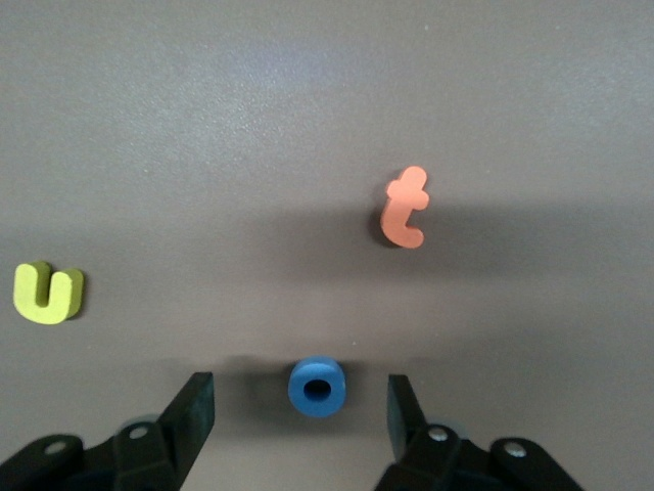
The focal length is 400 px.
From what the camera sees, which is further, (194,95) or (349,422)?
(349,422)

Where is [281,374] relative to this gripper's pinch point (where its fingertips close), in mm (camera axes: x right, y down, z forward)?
(-10, -4, 10)

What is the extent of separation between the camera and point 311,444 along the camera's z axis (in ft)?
0.587

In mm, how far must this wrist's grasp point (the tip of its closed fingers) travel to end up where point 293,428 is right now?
27

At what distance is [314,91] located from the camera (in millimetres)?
154

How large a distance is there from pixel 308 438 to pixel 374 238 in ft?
0.314

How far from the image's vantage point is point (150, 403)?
0.582ft

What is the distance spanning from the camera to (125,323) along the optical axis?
172 mm

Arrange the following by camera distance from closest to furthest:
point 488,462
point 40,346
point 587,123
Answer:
point 488,462 < point 587,123 < point 40,346

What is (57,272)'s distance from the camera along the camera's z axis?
0.160 m

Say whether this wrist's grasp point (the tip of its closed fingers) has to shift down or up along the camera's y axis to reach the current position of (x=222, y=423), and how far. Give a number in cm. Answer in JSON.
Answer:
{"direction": "down", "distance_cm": 2.0}

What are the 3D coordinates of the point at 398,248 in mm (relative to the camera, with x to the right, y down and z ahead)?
(28, 0, 163)

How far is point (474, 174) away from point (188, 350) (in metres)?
0.142

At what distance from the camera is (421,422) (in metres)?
0.118

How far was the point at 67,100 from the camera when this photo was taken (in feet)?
0.514

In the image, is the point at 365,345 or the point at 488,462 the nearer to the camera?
the point at 488,462

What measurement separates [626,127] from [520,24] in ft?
0.190

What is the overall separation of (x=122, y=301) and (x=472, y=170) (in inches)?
6.17

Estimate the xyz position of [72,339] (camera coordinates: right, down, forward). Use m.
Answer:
(-0.114, 0.041, 0.173)

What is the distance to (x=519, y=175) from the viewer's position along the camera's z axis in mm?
157

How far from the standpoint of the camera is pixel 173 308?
0.557 feet

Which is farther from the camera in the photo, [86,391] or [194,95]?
[86,391]

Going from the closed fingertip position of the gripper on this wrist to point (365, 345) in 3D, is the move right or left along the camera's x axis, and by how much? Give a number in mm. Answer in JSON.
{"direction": "right", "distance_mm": 26}

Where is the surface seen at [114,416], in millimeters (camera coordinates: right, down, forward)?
(-98, 78, 179)

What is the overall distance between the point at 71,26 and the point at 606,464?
29.2 centimetres

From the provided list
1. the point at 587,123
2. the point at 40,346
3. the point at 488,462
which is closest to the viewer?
the point at 488,462

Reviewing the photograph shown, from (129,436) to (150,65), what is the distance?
132 millimetres
